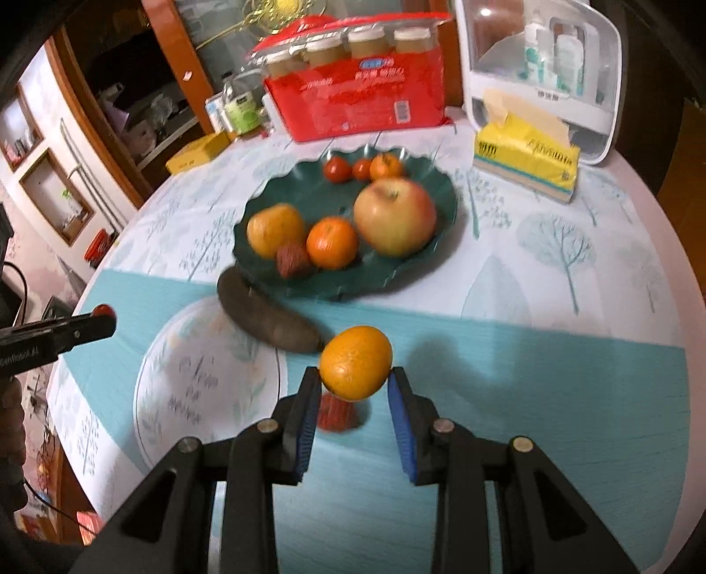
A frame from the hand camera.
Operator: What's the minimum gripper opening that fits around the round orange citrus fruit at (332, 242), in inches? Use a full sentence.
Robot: In reality, the round orange citrus fruit at (332, 242) is 1.8in wide.
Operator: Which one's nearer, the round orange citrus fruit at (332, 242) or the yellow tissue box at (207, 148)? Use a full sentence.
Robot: The round orange citrus fruit at (332, 242) and the yellow tissue box at (207, 148) differ in depth, and the closer of them is the round orange citrus fruit.
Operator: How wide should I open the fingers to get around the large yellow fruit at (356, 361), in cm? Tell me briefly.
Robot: The large yellow fruit at (356, 361) has a width of 3.4cm.
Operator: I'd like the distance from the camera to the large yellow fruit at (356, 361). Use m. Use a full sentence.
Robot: The distance between the lens and the large yellow fruit at (356, 361) is 0.109m.
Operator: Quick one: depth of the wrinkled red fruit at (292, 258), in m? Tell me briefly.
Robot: The wrinkled red fruit at (292, 258) sits 0.224m from the camera.
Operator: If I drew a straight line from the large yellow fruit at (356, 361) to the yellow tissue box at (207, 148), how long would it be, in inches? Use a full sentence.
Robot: The large yellow fruit at (356, 361) and the yellow tissue box at (207, 148) are 26.8in apart.
